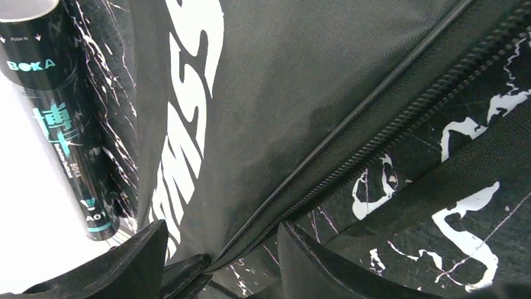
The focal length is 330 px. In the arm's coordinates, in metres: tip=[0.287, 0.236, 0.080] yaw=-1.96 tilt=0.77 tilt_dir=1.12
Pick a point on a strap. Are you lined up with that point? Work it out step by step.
Strap: pixel (506, 152)
Where the gripper would land if lowered straight down: (307, 155)
Offset right in the picture ≈ 0.073 m
Offset up in the picture ≈ 0.047 m
Picture right, in the arm's axes = (cos(yaw), sin(yaw)) = (cos(-1.96), sin(-1.96)) = (-0.379, -0.925)
Picture up, in the arm's axes = (-sin(yaw), cos(yaw)) = (0.925, -0.379)
Move = offset right · picture right + offset up · picture up = 0.073 · (-0.379, -0.925) + 0.047 · (0.925, -0.379) = (0.016, -0.085) m
Target = tip + move = (0.287, 0.236) + (0.016, -0.085) = (0.303, 0.151) m
Length of the move = √(0.016² + (-0.085)²) = 0.086 m
Lined up (within 0.02 m)? 0.086 ≥ 0.02, so no
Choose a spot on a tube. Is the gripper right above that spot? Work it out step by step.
Tube: pixel (21, 24)
Where the gripper would land if lowered straight down: (307, 155)
Offset right in the picture ≈ -0.233 m
Offset up in the picture ≈ 0.023 m
Picture right, in the arm's axes = (cos(yaw), sin(yaw)) = (cos(-1.96), sin(-1.96)) = (-0.379, -0.925)
Picture up, in the arm's axes = (-sin(yaw), cos(yaw)) = (0.925, -0.379)
Move = offset right · picture right + offset up · picture up = -0.233 · (-0.379, -0.925) + 0.023 · (0.925, -0.379) = (0.110, 0.207) m
Target = tip + move = (0.287, 0.236) + (0.110, 0.207) = (0.397, 0.443) m
Length of the move = √(0.110² + 0.207²) = 0.234 m
Lined up (within 0.02 m)? 0.234 ≥ 0.02, so no
